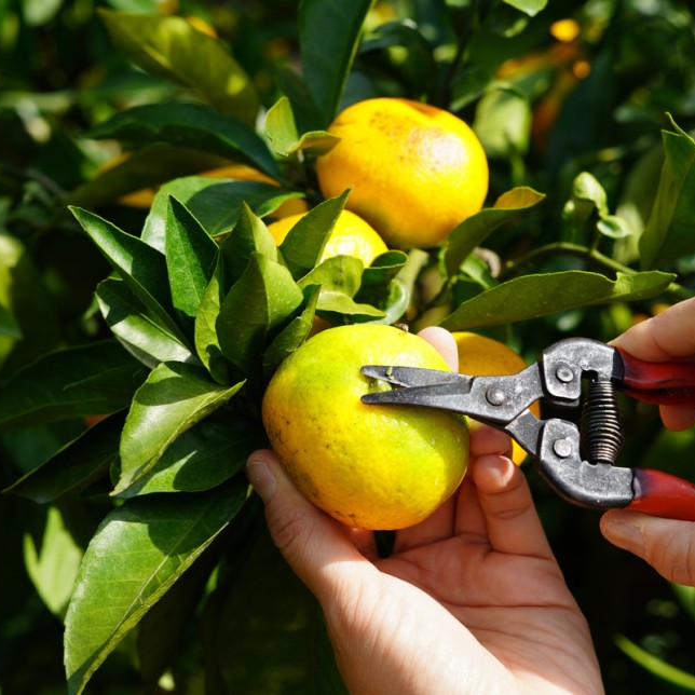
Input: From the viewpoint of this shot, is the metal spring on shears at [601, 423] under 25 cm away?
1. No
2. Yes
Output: 1.
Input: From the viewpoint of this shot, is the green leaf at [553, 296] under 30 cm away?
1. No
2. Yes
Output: 1.
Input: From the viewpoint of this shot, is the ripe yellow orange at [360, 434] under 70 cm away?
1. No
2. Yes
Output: 2.
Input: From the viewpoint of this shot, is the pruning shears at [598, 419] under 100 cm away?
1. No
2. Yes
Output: 2.
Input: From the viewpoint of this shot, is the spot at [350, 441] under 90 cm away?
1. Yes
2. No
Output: 1.
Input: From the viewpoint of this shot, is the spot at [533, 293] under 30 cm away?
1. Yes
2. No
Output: 2.
